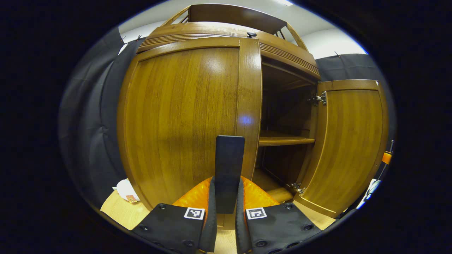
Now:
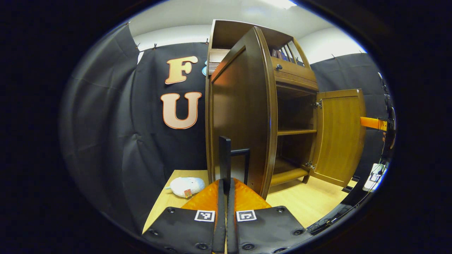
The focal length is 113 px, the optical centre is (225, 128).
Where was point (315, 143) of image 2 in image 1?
[309, 160]
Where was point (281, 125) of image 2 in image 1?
[265, 126]
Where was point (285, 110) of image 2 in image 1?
[271, 108]
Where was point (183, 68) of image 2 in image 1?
hidden
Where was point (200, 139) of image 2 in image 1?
hidden
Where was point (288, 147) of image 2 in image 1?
[271, 157]
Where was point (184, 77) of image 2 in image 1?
hidden
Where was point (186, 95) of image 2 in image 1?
hidden
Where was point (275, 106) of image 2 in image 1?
moved
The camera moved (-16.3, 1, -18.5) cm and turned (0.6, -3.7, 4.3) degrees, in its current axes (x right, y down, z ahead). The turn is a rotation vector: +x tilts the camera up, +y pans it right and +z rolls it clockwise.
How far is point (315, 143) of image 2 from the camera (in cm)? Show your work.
Same point in image 1: (309, 160)
Lens distortion: too large to triangulate
Depth ≈ 46.7 cm
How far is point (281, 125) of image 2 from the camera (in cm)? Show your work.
Same point in image 1: (265, 126)
Lens distortion: too large to triangulate
Depth ≈ 78.9 cm
